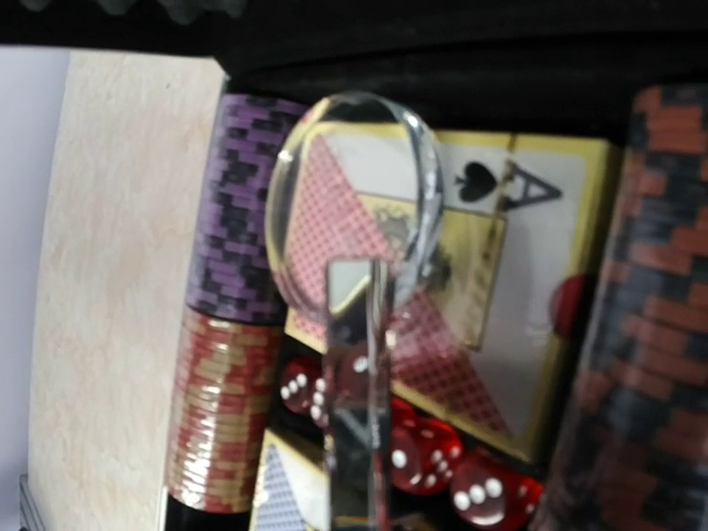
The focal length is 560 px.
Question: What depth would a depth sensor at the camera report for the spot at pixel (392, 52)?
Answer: 128 mm

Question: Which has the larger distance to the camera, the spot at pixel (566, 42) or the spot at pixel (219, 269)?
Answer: the spot at pixel (219, 269)

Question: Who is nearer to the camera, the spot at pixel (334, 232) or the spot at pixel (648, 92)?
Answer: the spot at pixel (648, 92)

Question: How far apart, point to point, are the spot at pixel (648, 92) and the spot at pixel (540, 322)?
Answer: 47 mm

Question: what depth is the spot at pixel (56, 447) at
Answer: 496 mm

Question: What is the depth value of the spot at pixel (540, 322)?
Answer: 106 mm

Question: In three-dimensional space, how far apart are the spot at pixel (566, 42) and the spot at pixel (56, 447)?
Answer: 559 mm

